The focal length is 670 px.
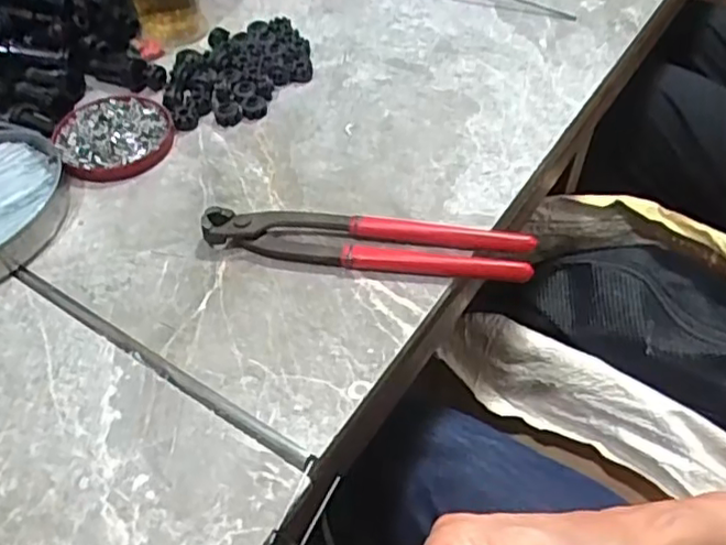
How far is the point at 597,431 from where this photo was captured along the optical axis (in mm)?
592

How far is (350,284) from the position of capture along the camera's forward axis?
40.6 cm

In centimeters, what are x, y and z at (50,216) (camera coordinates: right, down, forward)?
(-19.8, -3.6, 43.0)

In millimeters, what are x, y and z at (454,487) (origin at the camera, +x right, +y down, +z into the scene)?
(63, 147, 464)

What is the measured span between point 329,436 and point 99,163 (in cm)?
26.1

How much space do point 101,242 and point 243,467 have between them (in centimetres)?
18.4

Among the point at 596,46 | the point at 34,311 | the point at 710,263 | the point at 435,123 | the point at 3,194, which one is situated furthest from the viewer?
the point at 710,263

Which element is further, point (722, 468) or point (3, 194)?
point (722, 468)

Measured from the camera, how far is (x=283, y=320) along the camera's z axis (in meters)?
0.393

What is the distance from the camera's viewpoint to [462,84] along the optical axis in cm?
52.4

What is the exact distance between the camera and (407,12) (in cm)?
58.7

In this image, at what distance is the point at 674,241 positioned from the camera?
0.631 m

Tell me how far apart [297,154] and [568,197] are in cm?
27.6

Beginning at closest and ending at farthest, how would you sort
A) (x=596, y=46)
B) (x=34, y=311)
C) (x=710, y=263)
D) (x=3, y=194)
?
(x=34, y=311) → (x=3, y=194) → (x=596, y=46) → (x=710, y=263)

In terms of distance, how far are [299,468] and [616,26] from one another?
456 millimetres

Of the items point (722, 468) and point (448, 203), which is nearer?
point (448, 203)

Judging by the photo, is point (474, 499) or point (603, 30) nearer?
point (474, 499)

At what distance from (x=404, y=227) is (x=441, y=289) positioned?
4.6cm

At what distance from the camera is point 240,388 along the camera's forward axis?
363 millimetres

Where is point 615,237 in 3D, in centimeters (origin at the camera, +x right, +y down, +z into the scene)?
(25.2, -3.5, 66.6)

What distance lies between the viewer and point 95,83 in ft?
1.756

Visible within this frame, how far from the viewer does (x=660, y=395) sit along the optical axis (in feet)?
1.854

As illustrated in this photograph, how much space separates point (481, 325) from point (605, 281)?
0.121 meters
